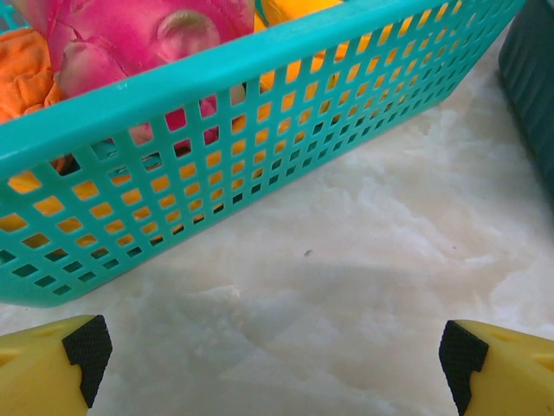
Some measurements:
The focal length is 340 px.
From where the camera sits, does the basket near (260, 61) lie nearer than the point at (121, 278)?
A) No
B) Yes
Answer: B
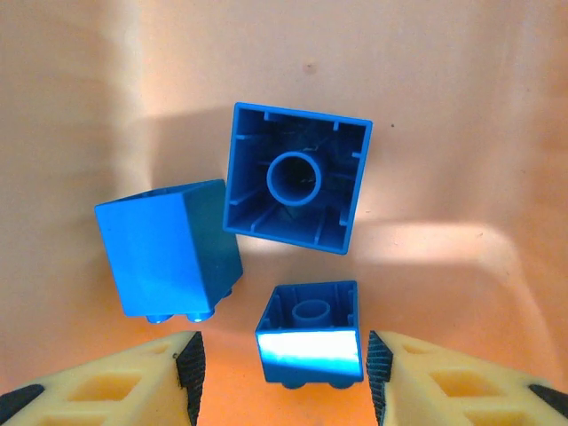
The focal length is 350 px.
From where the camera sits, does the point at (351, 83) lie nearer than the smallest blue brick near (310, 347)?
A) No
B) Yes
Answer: A
